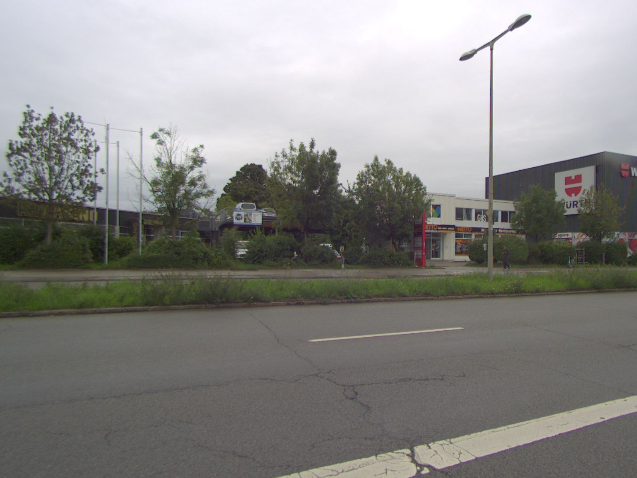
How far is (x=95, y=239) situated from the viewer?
26616mm

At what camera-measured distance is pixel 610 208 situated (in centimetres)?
4017

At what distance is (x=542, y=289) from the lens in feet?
43.7

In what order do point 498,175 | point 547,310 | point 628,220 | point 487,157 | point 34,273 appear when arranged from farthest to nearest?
point 498,175
point 628,220
point 34,273
point 487,157
point 547,310

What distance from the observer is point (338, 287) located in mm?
10879

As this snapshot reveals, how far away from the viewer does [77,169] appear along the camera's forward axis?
28.3m

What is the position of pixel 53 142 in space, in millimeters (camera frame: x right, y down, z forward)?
(-14800, -5168, 24698)

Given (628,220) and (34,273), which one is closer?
(34,273)

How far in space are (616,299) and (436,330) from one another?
860 cm

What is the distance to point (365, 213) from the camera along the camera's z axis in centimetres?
3163

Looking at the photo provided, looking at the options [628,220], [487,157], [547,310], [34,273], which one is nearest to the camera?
[547,310]

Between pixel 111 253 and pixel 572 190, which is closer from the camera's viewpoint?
pixel 111 253

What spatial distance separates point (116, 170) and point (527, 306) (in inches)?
1095

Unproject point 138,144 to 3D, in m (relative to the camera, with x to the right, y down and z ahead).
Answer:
(-10.62, -5.36, 25.83)

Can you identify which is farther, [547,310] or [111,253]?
[111,253]

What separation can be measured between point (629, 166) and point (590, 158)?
546cm

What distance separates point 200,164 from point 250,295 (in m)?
20.6

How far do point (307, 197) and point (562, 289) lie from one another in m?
18.8

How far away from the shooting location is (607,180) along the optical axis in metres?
46.4

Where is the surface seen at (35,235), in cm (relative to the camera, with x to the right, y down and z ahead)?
(-1611, -17, 2512)

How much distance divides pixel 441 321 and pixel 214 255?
20.7 metres

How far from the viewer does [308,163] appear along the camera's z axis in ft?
91.8

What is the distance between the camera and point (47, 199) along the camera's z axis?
80.9ft
